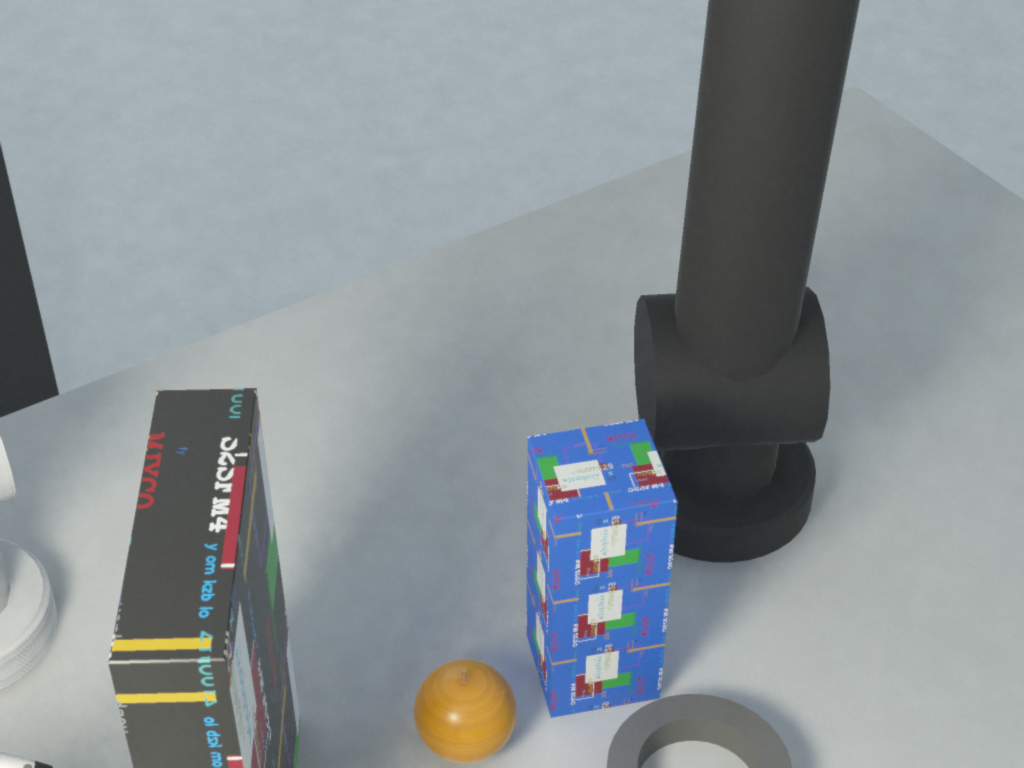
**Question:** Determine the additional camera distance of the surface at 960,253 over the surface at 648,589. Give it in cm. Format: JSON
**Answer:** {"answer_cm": 42.7}

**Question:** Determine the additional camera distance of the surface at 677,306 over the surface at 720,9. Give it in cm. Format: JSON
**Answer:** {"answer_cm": 19.2}

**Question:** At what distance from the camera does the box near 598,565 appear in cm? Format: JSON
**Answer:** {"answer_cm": 104.1}

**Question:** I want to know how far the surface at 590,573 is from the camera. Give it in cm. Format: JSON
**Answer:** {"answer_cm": 104.4}

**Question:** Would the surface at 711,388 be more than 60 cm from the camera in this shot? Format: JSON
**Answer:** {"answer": true}

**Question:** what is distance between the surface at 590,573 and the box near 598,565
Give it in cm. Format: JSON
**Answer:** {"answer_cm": 0.8}

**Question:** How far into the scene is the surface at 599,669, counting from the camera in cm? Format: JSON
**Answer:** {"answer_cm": 110.7}

